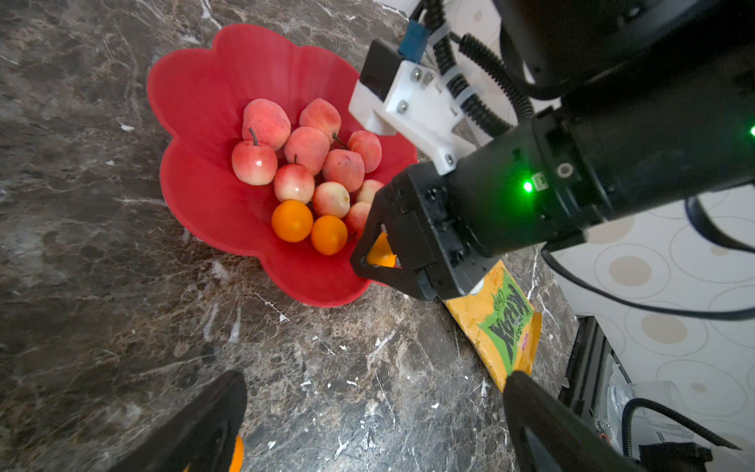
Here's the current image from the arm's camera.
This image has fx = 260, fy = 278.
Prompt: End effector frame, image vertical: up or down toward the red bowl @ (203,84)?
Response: Up, toward the red bowl.

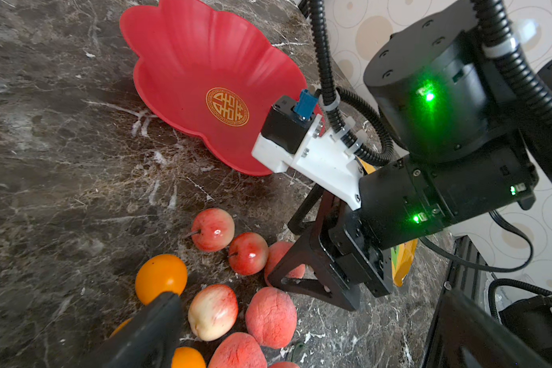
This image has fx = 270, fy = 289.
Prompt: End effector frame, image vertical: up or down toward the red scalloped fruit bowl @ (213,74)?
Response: Up, toward the red scalloped fruit bowl.

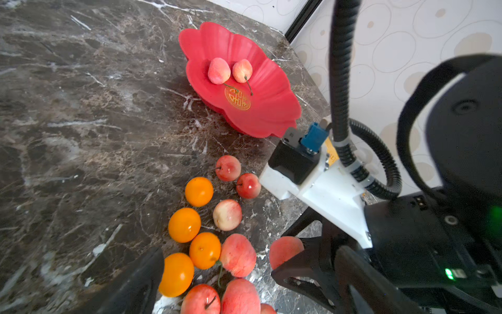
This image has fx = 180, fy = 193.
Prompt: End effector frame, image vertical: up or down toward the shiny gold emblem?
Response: Up, toward the shiny gold emblem.

